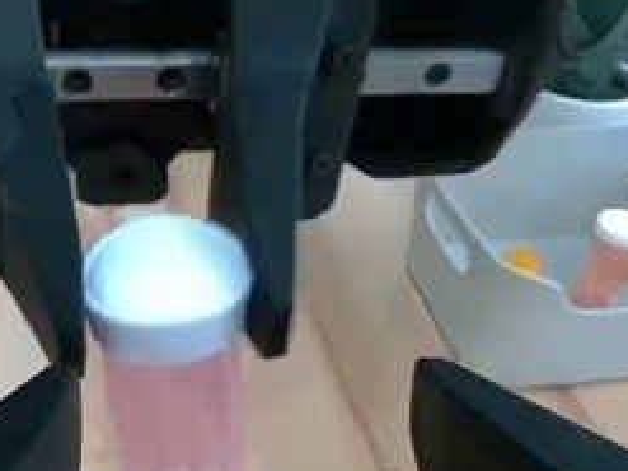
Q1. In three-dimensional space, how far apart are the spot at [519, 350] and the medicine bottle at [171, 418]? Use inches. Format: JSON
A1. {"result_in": 13.3}

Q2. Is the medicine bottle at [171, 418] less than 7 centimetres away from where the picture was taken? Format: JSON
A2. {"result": false}

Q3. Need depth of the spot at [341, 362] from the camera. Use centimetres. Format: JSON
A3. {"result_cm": 44.9}

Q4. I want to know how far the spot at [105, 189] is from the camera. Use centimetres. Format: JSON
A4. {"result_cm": 19.3}

